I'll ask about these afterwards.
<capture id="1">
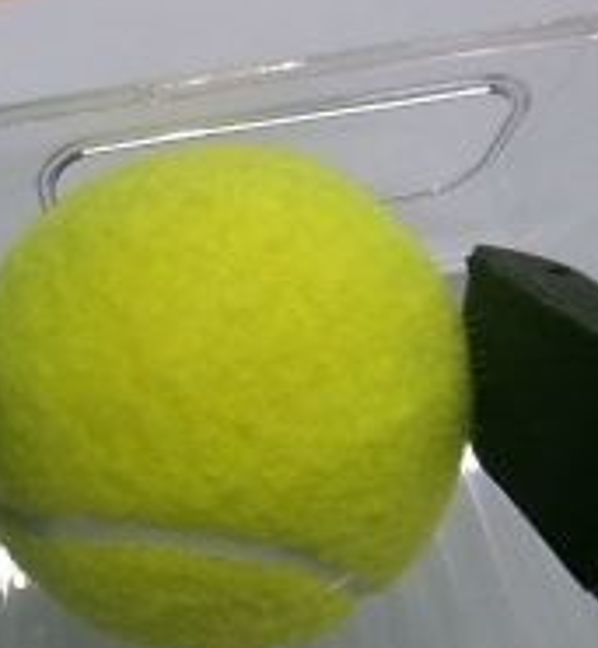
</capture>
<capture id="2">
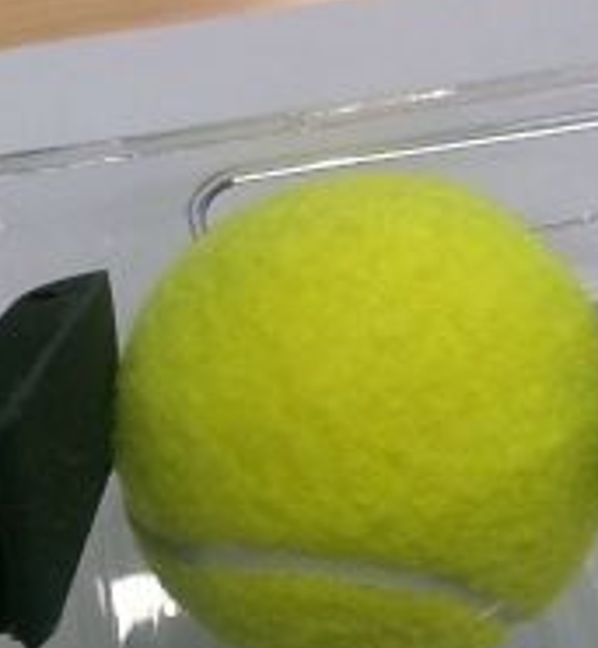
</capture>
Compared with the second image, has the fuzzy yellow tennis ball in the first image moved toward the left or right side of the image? left
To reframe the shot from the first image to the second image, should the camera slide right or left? left
